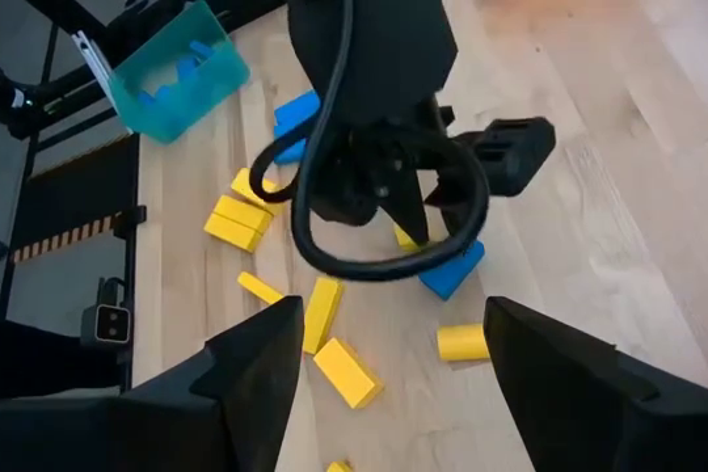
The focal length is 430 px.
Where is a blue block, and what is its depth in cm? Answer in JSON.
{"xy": [443, 287], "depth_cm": 37.8}
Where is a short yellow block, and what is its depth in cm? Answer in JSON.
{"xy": [228, 230], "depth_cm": 50.5}
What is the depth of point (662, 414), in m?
0.053
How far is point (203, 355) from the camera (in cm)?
7.0
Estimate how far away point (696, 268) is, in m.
0.338
